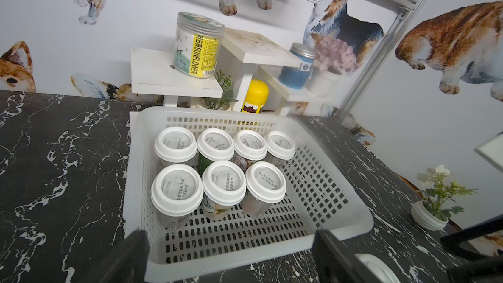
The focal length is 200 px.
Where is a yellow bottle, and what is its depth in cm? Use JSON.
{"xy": [257, 93], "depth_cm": 49.1}
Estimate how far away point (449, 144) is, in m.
0.576
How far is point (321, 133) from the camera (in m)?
0.696
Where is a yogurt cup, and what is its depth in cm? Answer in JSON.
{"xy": [223, 175], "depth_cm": 32.0}
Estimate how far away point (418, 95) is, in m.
0.629
